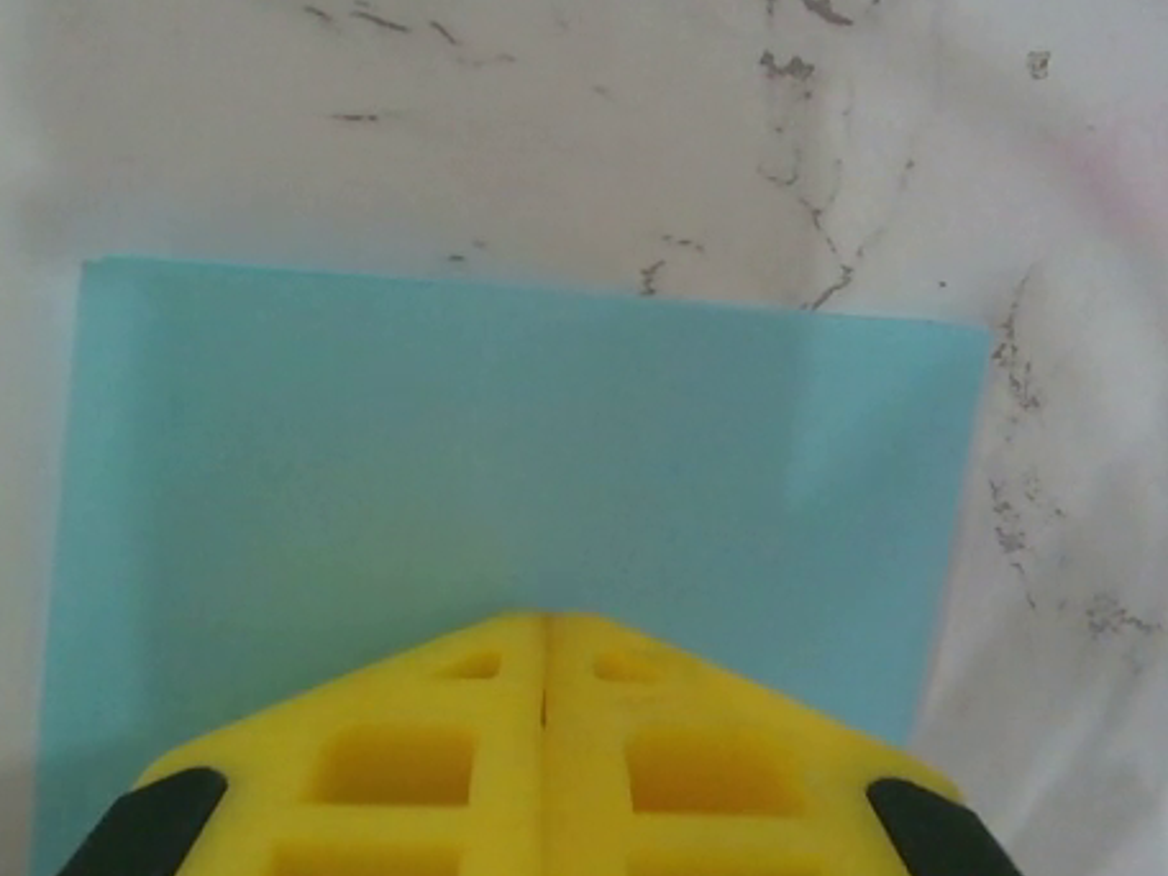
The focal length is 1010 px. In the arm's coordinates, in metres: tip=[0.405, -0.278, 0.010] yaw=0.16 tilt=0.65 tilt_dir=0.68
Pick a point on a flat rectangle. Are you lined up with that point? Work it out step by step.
Flat rectangle: at (513, 464)
Going straight down, the gripper lands at: (544, 669)
Gap right in the picture ≈ -0.004 m
Gap up in the picture ≈ 0.022 m
Picture right, in the arm's axes = (cos(yaw), sin(yaw)) = (cos(0.16), sin(0.16)) = (0.987, 0.159)
Picture up, in the arm's axes = (-sin(yaw), cos(yaw)) = (-0.159, 0.987)
Move = gap right · picture right + gap up · picture up = -0.004 · (0.987, 0.159) + 0.022 · (-0.159, 0.987) = (-0.007, 0.021) m
New position = tip + move = (0.405, -0.278) + (-0.007, 0.021) = (0.398, -0.257) m
Length of the move = √((-0.007)² + 0.021²) = 0.022 m
Lined up (within 0.02 m)? 0.022 ≥ 0.02, so no
